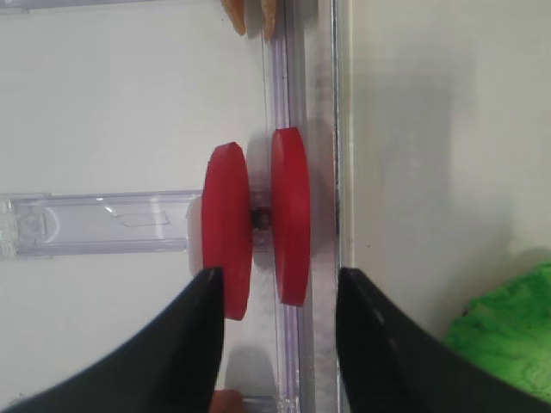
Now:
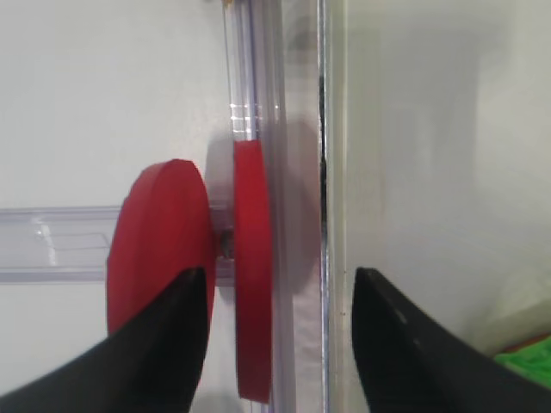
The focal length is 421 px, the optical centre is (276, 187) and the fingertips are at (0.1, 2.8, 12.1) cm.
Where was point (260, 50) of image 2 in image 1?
[290, 74]
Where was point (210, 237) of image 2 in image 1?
[249, 213]
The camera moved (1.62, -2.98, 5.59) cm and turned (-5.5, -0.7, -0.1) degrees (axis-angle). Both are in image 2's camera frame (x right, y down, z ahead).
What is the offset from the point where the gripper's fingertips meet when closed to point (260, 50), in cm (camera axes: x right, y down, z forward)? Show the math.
In image 1: (290, 74)
Lens distortion: small
Without the rotation = (290, 74) rotated by (5.5, 0.7, 0.1) degrees = (296, 29)
Disparity in x = 296 − 260 = 36 px
Pixels from centre = 296 − 276 = 20 px
Depth = (focal length × move right − pixels from centre × move ahead) ÷ disparity = (421 × 1.62 − 20 × 5.59) ÷ 36 = (682.02 − 111.8) ÷ 36 = 570.22 ÷ 36 = 15.8 cm
Right of the camera = (x − centre x) × depth ÷ focal length = (260 − 276) × 15.8 ÷ 421 = -0.6 cm
Down from the camera = (y − centre y) × depth ÷ focal length = (50 − 187) × 15.8 ÷ 421 = -5.1 cm
From the fingertips = (right, down, depth) − fingertips = (-0.6, -5.1, 15.8) − (0.1, 2.8, 12.1) = (-0.7, -7.9, 3.7) cm
Between the fingers? no
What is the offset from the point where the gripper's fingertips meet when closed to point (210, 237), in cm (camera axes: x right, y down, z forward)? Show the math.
In image 1: (249, 213)
Lens distortion: small
Without the rotation = (249, 213) rotated by (5.5, 0.7, 0.1) degrees = (254, 173)
Disparity in y = 173 − 237 = -64 px
Pixels from centre = 173 − 187 = -14 px
Depth = (focal length × move down − pixels from centre × move ahead) ÷ disparity = (421 × (-2.98) − (-14) × 5.59) ÷ (-64) = (-1254.58 − (-78.26)) ÷ (-64) = -1176.32 ÷ (-64) = 18.4 cm
Right of the camera = (x − centre x) × depth ÷ focal length = (210 − 276) × 18.4 ÷ 421 = -2.9 cm
Down from the camera = (y − centre y) × depth ÷ focal length = (237 − 187) × 18.4 ÷ 421 = 2.2 cm
From the fingertips = (right, down, depth) − fingertips = (-2.9, 2.2, 18.4) − (0.1, 2.8, 12.1) = (-3.0, -0.6, 6.3) cm
Between the fingers? no
